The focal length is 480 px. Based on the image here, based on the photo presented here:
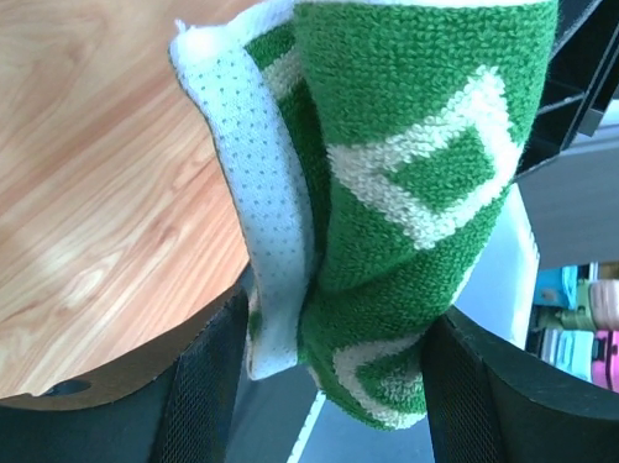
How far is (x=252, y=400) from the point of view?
0.322m

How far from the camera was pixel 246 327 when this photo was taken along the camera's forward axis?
14.4 cm

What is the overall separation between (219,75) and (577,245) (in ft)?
9.573

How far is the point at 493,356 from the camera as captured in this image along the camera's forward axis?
92mm

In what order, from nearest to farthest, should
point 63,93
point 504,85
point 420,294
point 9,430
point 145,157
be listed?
1. point 9,430
2. point 504,85
3. point 420,294
4. point 63,93
5. point 145,157

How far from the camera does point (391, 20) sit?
0.076 meters

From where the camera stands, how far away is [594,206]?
2367 millimetres

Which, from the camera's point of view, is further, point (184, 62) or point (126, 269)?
point (126, 269)

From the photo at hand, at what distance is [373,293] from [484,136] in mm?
43

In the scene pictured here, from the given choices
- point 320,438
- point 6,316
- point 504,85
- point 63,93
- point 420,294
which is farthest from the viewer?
point 320,438

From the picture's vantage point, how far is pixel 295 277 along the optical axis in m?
0.119

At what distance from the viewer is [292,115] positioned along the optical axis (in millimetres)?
99

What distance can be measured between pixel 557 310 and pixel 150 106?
4504mm

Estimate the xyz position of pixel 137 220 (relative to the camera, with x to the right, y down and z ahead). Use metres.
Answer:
(-0.094, -0.006, 0.271)

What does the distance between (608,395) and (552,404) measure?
14mm

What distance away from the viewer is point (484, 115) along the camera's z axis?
0.273 ft

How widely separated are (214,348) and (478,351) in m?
0.057

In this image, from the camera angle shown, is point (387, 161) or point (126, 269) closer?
point (387, 161)

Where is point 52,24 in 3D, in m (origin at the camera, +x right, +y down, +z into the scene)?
(-0.126, -0.102, 0.242)

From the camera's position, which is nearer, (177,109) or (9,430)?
(9,430)

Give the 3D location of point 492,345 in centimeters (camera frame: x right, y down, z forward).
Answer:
(3.8, 2.4, 9.8)

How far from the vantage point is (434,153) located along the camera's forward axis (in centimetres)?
8.6

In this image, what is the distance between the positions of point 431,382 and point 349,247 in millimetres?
47
